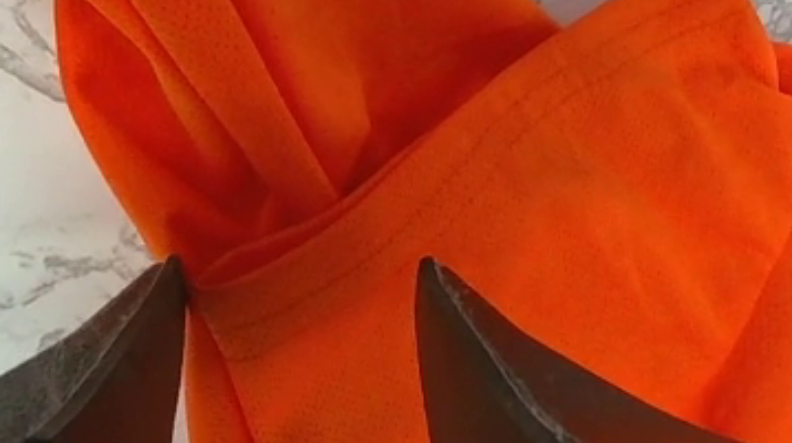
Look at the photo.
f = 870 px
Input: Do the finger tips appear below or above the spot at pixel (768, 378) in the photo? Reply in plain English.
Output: In the photo, the finger tips are above the spot at pixel (768, 378).
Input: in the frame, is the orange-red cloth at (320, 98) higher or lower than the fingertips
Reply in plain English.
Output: The orange-red cloth at (320, 98) is higher in the frame.
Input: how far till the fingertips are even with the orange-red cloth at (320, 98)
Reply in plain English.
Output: 1.3 inches in the pointing direction.
